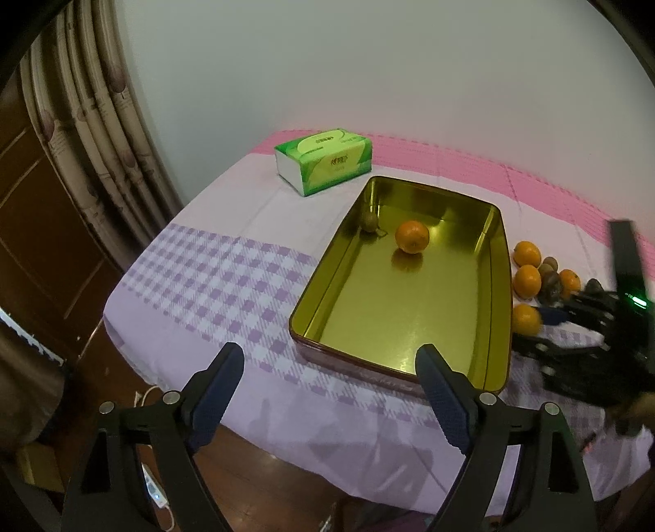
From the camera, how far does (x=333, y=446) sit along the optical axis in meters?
0.167

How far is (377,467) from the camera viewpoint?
15.3cm

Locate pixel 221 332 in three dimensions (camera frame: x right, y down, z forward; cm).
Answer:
(-10.8, 5.7, 23.6)

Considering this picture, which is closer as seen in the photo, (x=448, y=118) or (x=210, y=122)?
(x=448, y=118)

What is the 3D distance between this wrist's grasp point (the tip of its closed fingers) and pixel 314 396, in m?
0.092

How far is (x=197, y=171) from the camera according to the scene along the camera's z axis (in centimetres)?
83.8

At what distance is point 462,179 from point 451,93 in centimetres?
19.5

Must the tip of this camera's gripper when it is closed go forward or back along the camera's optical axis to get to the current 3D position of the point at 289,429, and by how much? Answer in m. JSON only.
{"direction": "forward", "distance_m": 0.047}

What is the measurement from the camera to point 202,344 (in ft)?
0.752

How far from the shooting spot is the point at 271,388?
20.0 cm

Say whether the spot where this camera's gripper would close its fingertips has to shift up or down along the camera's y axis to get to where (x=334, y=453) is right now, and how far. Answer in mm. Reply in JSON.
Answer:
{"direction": "down", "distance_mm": 105}

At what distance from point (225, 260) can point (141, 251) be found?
97.9 cm

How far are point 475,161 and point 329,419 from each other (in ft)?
1.739

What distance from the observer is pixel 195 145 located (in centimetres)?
73.3

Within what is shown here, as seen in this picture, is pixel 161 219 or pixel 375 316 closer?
pixel 375 316

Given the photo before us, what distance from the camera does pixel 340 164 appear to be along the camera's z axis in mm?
361

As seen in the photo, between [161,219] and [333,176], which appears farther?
[161,219]

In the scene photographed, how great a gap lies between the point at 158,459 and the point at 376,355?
7.61 inches

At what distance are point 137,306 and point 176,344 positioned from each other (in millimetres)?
104

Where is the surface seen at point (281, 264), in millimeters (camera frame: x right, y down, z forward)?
(-54, -13, 284)

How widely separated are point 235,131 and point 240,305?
0.637 metres

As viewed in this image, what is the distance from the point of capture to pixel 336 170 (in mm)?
362

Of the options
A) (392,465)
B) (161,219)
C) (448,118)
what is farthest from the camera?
(161,219)

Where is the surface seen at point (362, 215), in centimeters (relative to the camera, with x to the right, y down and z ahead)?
(4.1, -7.5, 30.1)

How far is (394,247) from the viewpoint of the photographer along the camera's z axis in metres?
0.288

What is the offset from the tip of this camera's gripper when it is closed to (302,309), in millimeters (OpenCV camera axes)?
(-21, -7, 77)

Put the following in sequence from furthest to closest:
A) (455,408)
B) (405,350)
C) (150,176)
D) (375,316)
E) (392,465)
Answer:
1. (150,176)
2. (375,316)
3. (405,350)
4. (392,465)
5. (455,408)
